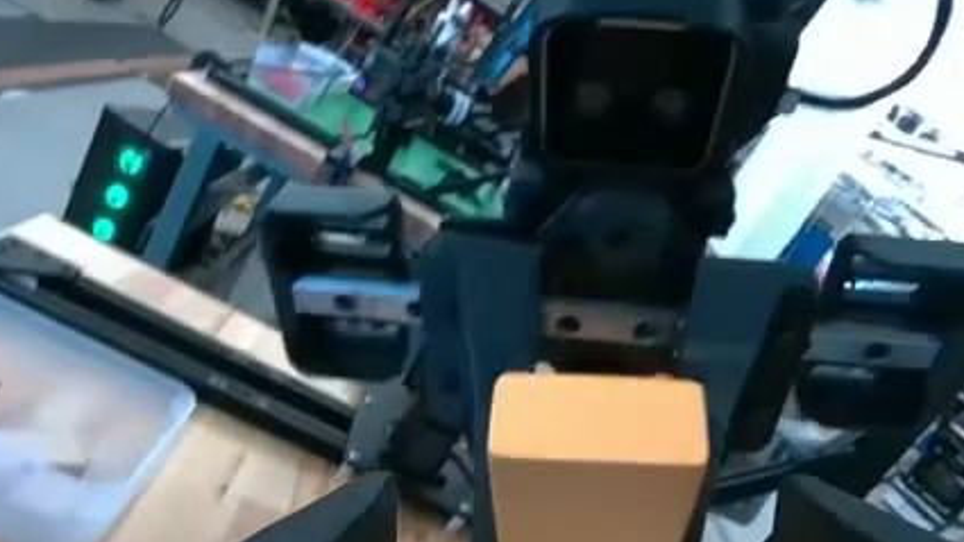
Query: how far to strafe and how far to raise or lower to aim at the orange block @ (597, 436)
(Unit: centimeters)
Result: 0.0 cm to the left / 1.0 cm up.
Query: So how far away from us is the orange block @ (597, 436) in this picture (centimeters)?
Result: 11.1 cm.
